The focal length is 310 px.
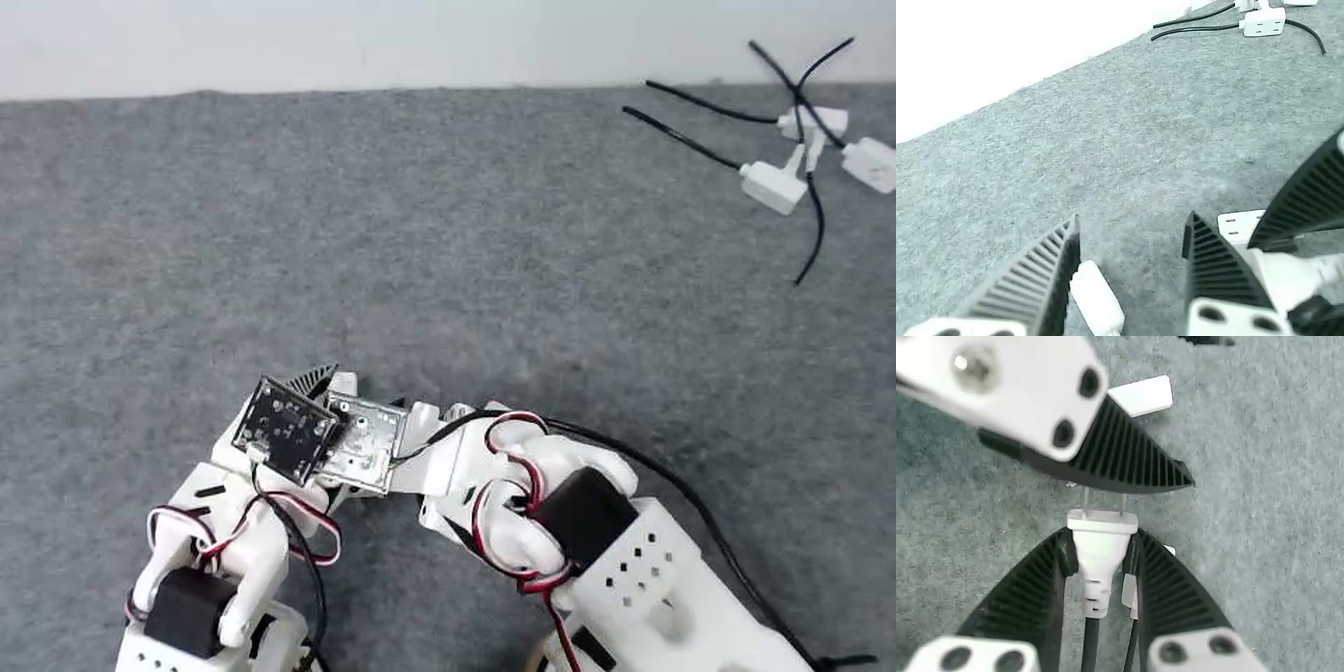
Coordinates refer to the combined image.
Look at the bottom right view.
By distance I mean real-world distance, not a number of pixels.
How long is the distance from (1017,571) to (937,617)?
138 millimetres

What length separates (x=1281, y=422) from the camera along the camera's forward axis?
30.1cm

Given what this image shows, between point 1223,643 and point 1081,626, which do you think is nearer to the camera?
point 1223,643

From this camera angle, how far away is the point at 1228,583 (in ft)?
0.89

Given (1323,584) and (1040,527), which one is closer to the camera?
(1040,527)

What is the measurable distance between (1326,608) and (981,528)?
32.0cm

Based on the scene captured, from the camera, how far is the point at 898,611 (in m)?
0.19

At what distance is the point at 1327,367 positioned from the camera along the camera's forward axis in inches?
12.83

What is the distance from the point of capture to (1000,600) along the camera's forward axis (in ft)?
0.29

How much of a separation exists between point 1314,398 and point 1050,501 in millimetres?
281

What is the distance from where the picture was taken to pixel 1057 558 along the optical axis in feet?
0.38

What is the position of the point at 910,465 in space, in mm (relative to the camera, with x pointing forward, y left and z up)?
(197, 135, 24)

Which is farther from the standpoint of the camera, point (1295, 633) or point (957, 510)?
point (1295, 633)

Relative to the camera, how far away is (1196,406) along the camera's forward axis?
0.27 m

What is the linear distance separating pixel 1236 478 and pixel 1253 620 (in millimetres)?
127

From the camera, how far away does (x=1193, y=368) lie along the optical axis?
0.27 m

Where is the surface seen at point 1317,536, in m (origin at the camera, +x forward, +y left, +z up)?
(0.310, -0.186, -0.032)
